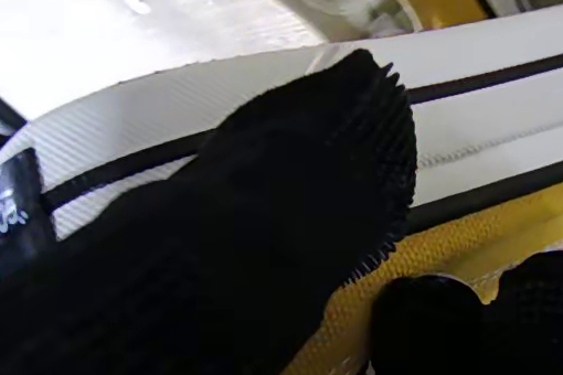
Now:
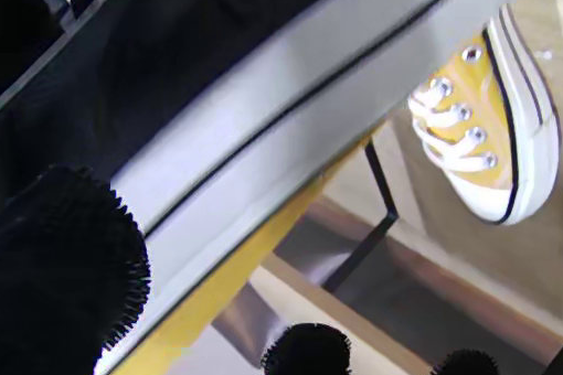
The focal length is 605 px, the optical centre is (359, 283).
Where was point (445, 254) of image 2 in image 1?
hidden
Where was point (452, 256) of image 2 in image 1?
hidden
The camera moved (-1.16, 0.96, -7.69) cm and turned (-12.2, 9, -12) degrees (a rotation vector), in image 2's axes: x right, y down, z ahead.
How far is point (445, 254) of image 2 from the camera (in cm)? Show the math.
Match in image 1: hidden, so can't triangulate
Estimated depth: about 65.4 cm
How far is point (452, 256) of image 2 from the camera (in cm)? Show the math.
Match in image 1: hidden, so can't triangulate
Estimated depth: about 65.0 cm
